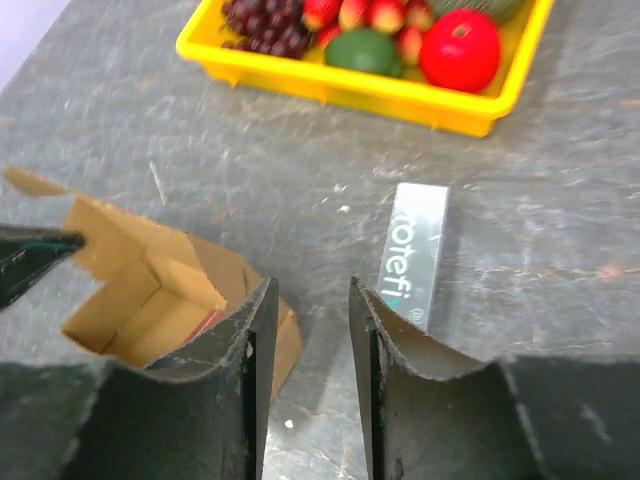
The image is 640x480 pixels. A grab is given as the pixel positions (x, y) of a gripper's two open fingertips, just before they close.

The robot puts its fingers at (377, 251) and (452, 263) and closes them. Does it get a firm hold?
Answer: Yes

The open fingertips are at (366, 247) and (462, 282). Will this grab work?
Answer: Yes

